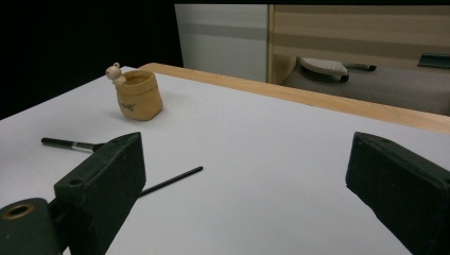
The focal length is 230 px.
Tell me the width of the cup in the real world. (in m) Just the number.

0.079

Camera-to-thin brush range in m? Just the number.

0.314

